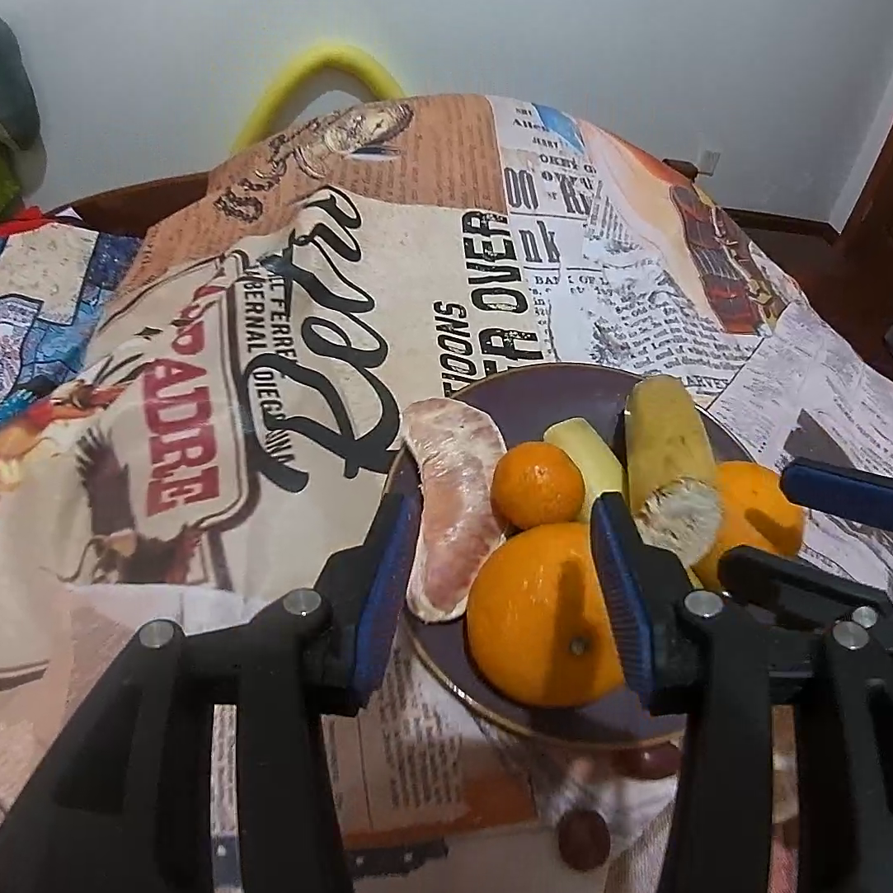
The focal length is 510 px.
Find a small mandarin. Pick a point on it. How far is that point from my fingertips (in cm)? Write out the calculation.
Where the fingertips would meet: at (505, 511), depth: about 13.1 cm
Small mandarin: at (536, 484), depth: about 18.2 cm
Ahead = object depth - fingertip depth = 18.2 - 13.1 = 5.1 cm
Right of the fingertips: about 1.1 cm
Down from the fingertips: about 0.4 cm
Distance = sqrt(ahead^2 + right^2 + down^2) = sqrt(5.1^2 + 1.1^2 + 0.4^2) = 5.2 cm
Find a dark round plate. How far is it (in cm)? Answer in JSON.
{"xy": [580, 387], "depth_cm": 27.0}
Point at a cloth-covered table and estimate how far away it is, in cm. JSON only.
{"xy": [357, 309], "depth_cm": 33.0}
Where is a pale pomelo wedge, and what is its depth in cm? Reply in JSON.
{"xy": [452, 499], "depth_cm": 20.1}
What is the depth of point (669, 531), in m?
0.167
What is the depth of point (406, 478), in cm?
21.4
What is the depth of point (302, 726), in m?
0.051
